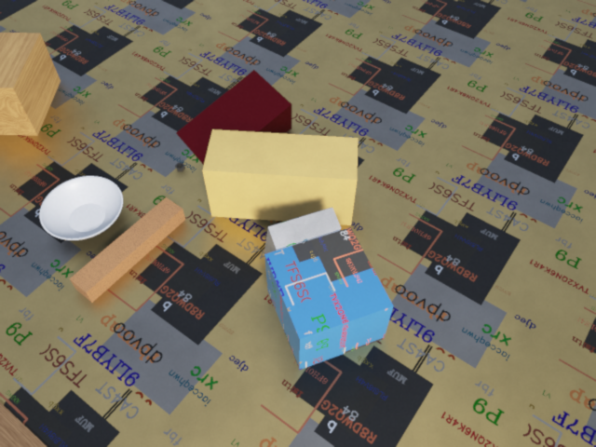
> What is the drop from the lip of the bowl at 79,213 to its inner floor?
18mm
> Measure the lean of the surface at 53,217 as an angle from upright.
51 degrees
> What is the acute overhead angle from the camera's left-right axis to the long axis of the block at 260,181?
5 degrees
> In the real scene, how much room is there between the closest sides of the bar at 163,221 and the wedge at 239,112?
65mm
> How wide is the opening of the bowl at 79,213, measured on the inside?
80mm
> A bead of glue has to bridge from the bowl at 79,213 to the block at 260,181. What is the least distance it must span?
89mm
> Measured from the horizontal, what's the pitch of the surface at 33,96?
90 degrees
